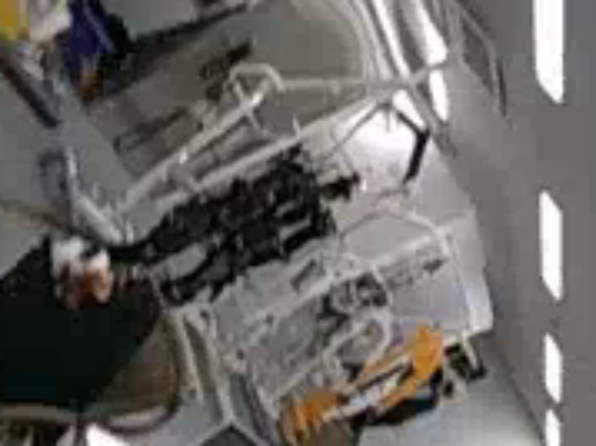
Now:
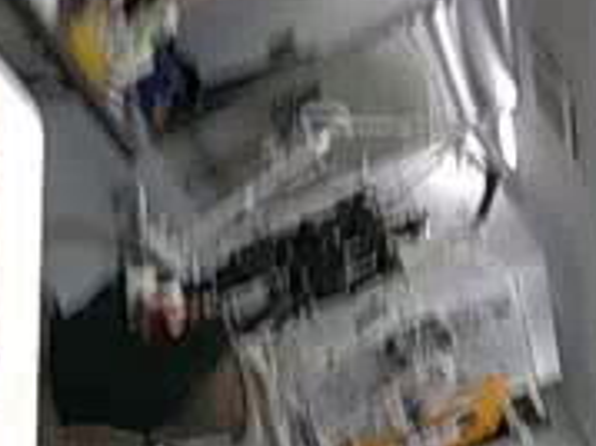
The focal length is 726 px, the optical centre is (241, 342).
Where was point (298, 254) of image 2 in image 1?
[231, 213]
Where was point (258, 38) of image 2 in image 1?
out of view
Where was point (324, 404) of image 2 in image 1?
[263, 361]
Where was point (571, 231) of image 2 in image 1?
[500, 183]
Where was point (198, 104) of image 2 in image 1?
[127, 67]
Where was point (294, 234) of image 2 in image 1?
[227, 194]
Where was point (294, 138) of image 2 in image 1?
[225, 101]
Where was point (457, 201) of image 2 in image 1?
[389, 157]
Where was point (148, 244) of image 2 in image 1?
[80, 208]
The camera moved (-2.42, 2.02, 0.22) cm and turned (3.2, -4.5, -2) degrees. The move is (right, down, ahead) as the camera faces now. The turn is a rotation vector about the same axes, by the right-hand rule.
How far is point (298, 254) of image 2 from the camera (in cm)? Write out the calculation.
In image 1: (231, 213)
Lens distortion: small
Corrected for the turn = (231, 213) rotated by (-3.2, 4.5, 2) degrees = (292, 255)
Disparity in x = 292 − 298 = -6 px, too small to triangulate
Depth ≈ 325.8 cm
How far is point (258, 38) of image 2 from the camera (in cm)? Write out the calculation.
In image 1: out of view, so can't triangulate
Depth ≈ 510.1 cm
